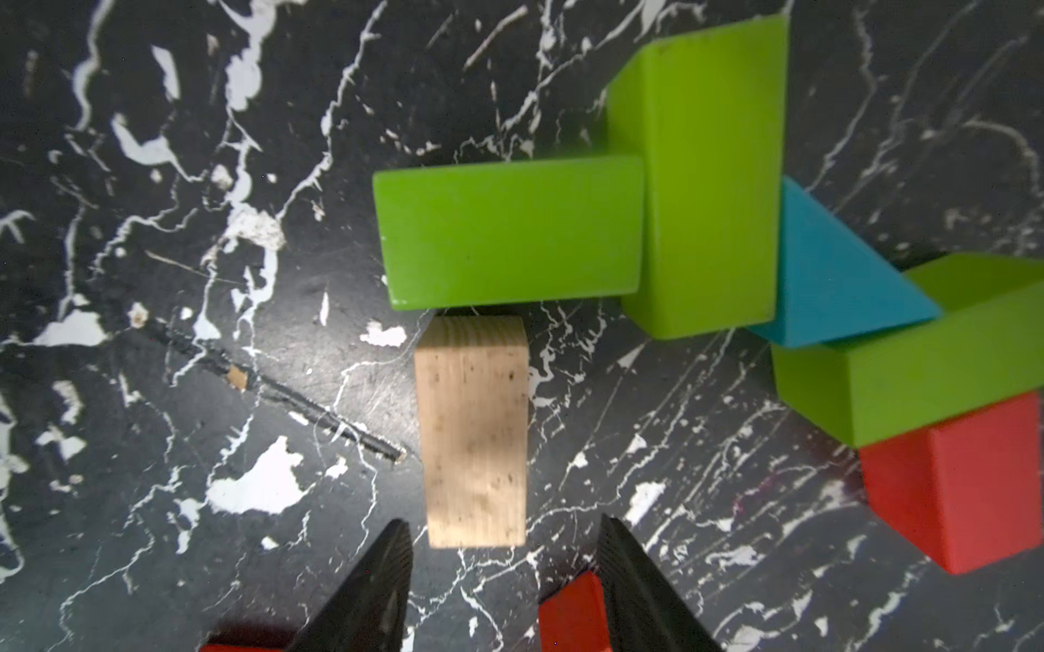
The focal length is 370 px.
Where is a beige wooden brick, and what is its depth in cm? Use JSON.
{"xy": [471, 428], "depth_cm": 10.0}
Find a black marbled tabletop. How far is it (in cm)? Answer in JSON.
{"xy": [169, 395], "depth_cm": 12.4}
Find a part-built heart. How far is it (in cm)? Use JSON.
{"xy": [706, 169], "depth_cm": 8.2}
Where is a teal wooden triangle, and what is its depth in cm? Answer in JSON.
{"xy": [830, 276], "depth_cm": 8.9}
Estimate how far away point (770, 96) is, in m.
0.08
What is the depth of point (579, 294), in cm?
8.9
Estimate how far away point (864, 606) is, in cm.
16.4
